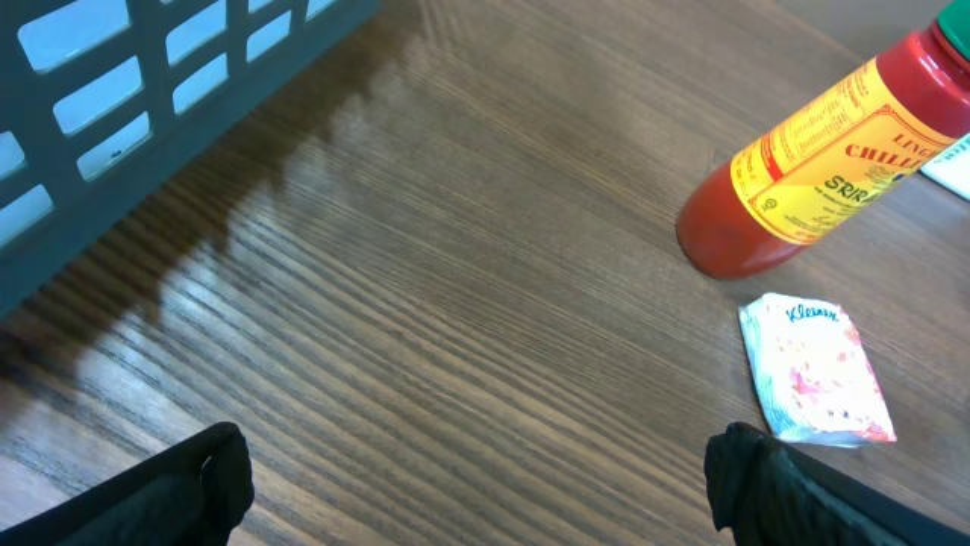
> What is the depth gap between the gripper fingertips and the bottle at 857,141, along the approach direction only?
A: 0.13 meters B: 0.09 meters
A
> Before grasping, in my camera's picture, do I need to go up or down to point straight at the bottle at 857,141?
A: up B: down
A
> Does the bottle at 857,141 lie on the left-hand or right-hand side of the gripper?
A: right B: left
A
